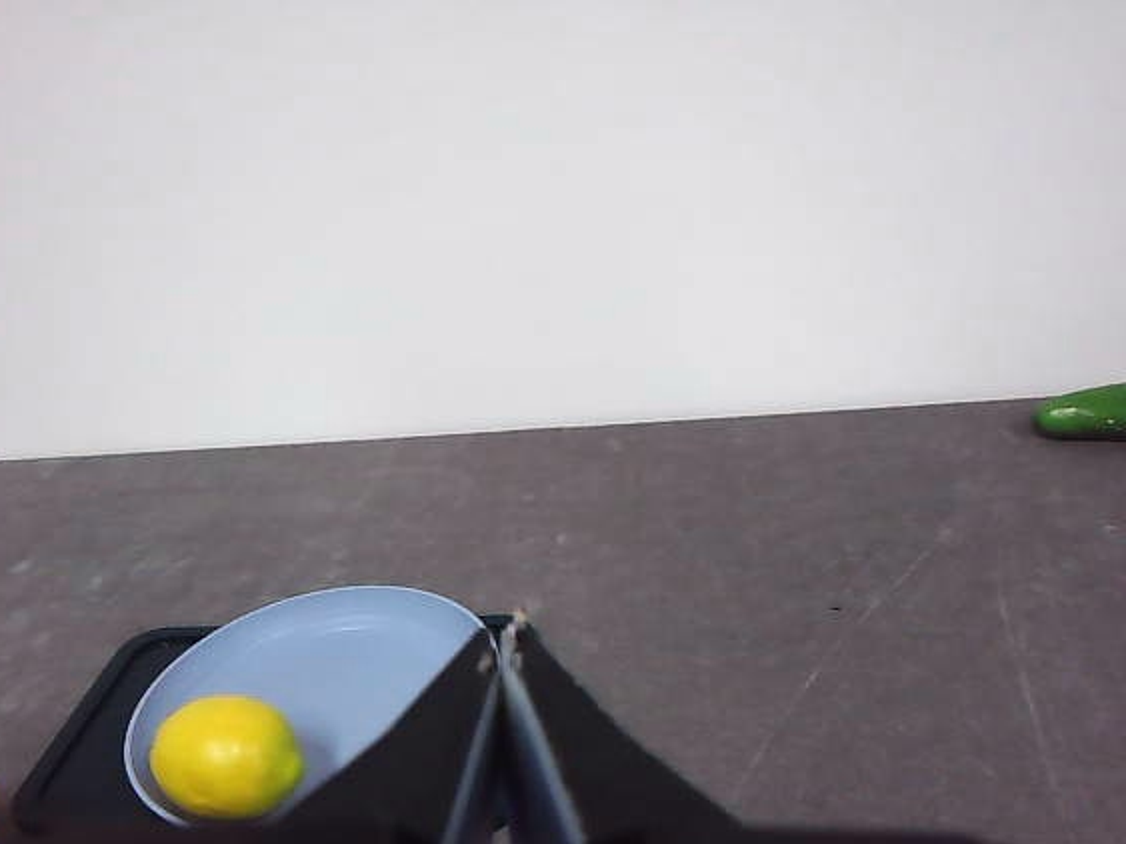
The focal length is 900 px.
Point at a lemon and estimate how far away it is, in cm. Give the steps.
Location: (227, 759)
Endpoints: (151, 758), (301, 758)
Size in pixels = 301 - 151 = 150 px
Actual size: about 7.0 cm
Depth = focal length * actual size / size in pixels = 900 * 7.0 / 150 = 42.0 cm
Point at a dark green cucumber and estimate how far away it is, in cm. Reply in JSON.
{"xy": [1089, 415], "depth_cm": 68.0}
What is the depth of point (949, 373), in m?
0.763
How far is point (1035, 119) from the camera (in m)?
0.668
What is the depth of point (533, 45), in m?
0.677
